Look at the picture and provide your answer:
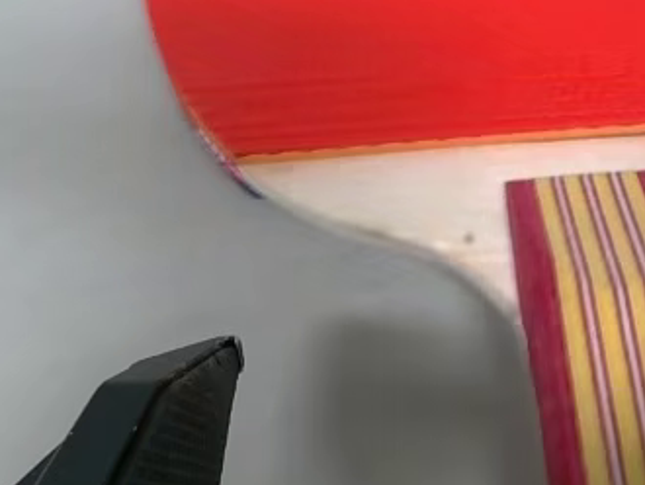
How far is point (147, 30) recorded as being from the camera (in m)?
0.151

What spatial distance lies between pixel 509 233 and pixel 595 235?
1.3cm

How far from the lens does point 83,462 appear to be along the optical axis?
0.223 ft

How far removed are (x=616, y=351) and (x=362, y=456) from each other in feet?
0.141

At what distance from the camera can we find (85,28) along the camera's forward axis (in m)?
0.152

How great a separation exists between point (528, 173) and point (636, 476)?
5.1 centimetres

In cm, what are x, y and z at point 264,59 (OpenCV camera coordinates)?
(-0.9, -3.0, 13.1)

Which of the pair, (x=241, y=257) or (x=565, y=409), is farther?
(x=241, y=257)

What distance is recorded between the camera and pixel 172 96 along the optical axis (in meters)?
0.147

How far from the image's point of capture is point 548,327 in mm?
106

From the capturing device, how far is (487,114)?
0.415 ft

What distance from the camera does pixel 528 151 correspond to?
4.87 inches

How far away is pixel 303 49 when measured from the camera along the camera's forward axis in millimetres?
132

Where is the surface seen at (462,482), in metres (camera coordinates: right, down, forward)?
(0.022, 0.037, 0.117)

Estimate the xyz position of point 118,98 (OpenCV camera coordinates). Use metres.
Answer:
(-0.037, -0.026, 0.148)

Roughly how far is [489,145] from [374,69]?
23 mm

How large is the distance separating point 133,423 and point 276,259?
0.065 metres

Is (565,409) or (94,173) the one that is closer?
(565,409)

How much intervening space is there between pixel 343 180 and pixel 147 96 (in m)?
0.046

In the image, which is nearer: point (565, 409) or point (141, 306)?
point (565, 409)

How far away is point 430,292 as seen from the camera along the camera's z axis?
131mm
